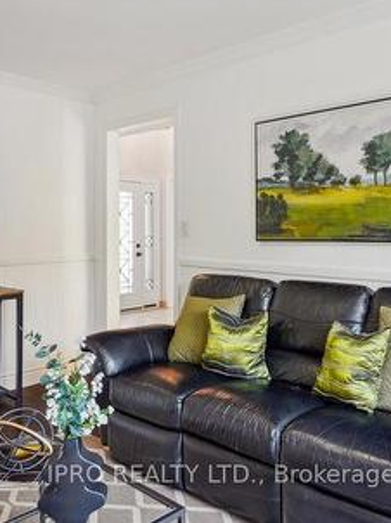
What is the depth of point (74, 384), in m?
1.56
